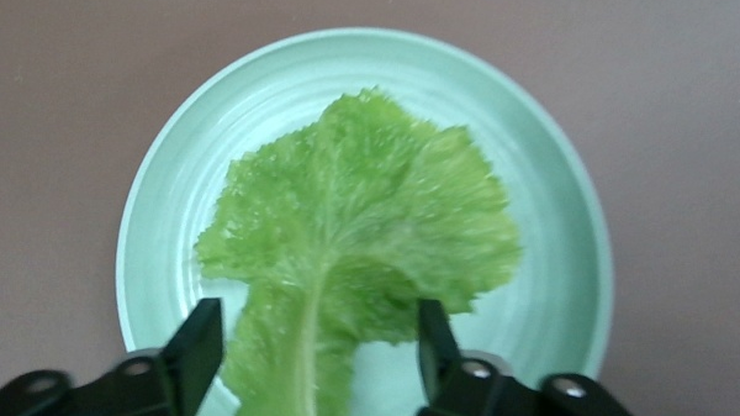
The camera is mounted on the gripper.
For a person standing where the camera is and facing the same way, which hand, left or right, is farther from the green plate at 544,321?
left

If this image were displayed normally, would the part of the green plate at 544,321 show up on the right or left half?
right

